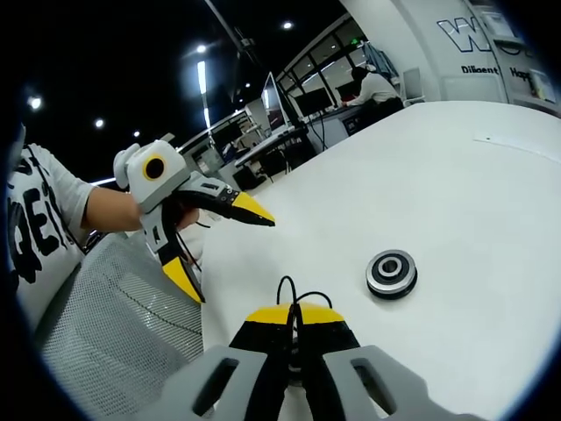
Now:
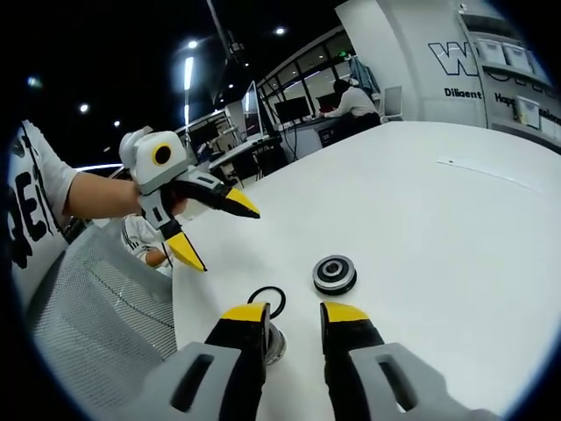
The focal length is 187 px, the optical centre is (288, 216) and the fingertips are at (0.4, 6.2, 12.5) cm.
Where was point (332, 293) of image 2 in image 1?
[389, 297]
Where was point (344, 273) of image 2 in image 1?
[404, 272]
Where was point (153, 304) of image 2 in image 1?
[180, 313]
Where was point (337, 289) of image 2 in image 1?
[395, 293]
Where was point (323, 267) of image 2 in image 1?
[378, 266]
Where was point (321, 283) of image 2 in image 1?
[376, 286]
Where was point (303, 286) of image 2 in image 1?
[354, 289]
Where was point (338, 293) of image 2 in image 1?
[396, 297]
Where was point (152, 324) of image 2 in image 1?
[181, 334]
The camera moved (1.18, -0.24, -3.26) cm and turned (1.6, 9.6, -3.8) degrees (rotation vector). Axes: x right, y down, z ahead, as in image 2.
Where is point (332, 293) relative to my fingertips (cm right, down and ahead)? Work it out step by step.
Match in image 1: (389, 297)
Lens distortion: too large to triangulate
Depth ≈ 15.9 cm
Right of the camera ≈ 4.0 cm
Down from the camera ≈ 7.1 cm
From the fingertips = (right, down, depth) − fingertips = (4.0, 7.1, 15.9) − (0.4, 6.2, 12.5) = (3.6, 0.9, 3.4) cm
Would the fingertips close on that exact spot? no
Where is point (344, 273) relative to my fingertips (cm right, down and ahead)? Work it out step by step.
Match in image 1: (404, 272)
Lens distortion: too large to triangulate
Depth ≈ 16.3 cm
Right of the camera ≈ 5.1 cm
Down from the camera ≈ 5.3 cm
From the fingertips = (right, down, depth) − fingertips = (5.1, 5.3, 16.3) − (0.4, 6.2, 12.5) = (4.7, -0.9, 3.8) cm
Would the fingertips close on that exact spot? no
